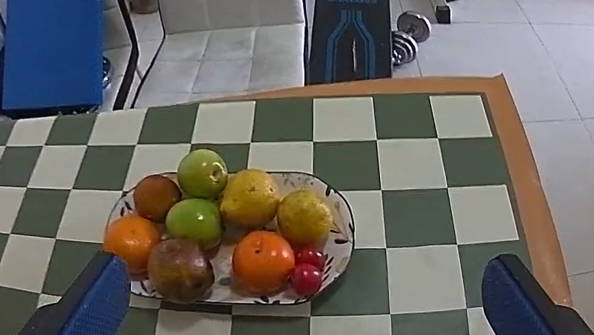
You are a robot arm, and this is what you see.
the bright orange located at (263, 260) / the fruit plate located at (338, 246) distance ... 3 in.
